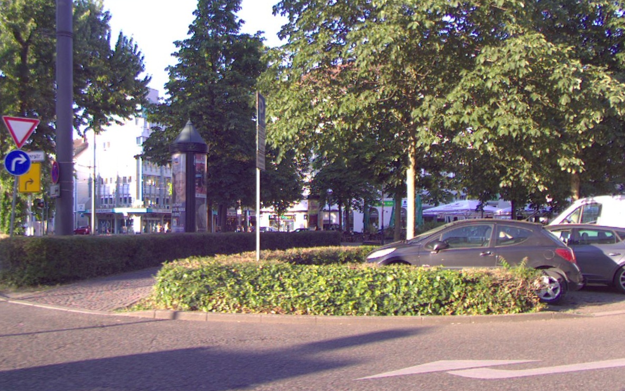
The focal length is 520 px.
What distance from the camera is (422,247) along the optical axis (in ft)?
34.5

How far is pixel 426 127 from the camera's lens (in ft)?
42.3

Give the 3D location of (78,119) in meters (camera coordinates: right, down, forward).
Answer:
(-20.72, -6.53, 43.70)

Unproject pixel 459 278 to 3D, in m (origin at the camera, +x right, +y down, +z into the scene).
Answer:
(2.26, 1.26, 8.45)

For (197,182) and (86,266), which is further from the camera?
(197,182)

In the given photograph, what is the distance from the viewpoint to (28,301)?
25.6ft

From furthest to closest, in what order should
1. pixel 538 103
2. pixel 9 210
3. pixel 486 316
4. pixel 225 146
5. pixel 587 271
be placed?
pixel 9 210
pixel 225 146
pixel 538 103
pixel 587 271
pixel 486 316

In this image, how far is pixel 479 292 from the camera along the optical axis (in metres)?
8.36

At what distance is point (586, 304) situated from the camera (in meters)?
9.74

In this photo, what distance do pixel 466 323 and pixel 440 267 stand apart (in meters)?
1.13

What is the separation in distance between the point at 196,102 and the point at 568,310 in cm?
1730

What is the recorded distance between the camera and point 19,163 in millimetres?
11415

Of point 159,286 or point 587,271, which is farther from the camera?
point 587,271

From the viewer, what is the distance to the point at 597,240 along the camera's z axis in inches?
481

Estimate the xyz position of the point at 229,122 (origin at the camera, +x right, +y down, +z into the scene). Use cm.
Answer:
(-365, -306, 2234)

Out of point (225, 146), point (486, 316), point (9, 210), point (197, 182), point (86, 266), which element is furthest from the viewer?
point (9, 210)

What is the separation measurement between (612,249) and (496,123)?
12.4ft

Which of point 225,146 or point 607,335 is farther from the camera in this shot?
point 225,146

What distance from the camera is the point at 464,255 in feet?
33.8

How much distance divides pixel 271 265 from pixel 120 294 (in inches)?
108

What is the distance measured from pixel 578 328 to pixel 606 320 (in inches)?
44.6

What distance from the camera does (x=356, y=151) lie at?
843 inches

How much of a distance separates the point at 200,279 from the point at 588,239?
8.81m
